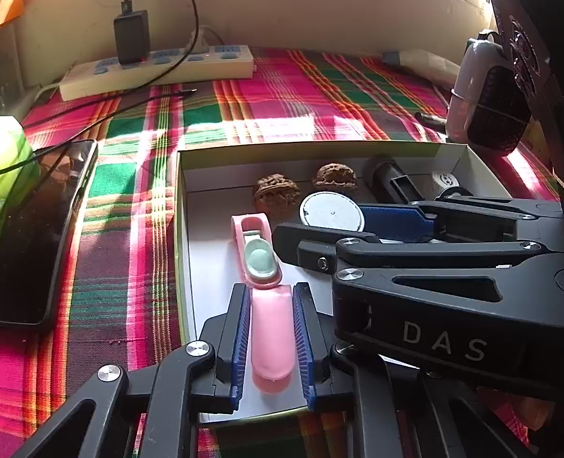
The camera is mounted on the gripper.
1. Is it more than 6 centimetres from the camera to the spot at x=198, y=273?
yes
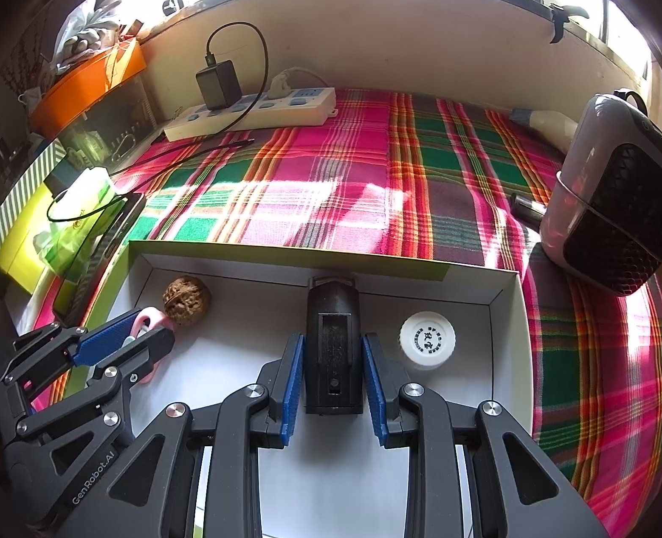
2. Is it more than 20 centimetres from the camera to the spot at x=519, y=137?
yes
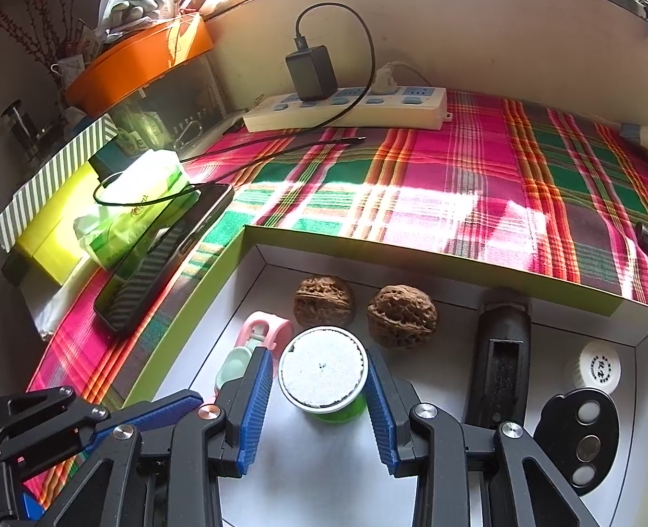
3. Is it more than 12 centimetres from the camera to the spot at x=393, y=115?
yes
